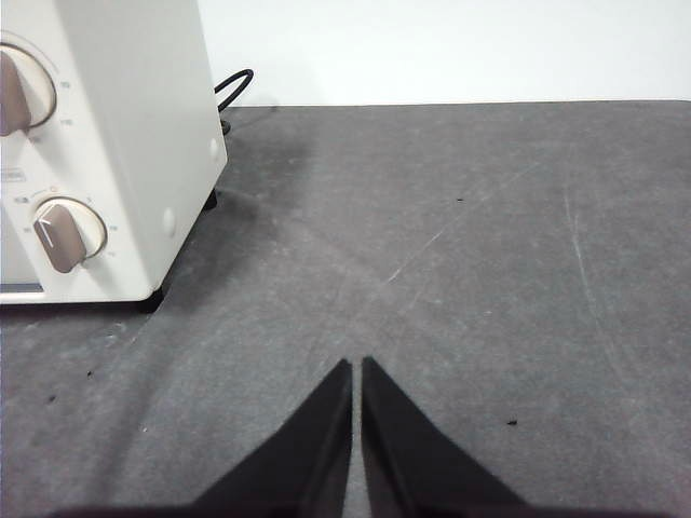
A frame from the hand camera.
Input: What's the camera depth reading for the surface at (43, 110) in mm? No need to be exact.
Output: 224
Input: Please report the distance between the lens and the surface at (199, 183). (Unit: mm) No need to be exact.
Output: 374
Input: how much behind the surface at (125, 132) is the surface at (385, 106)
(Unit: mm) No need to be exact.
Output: 421
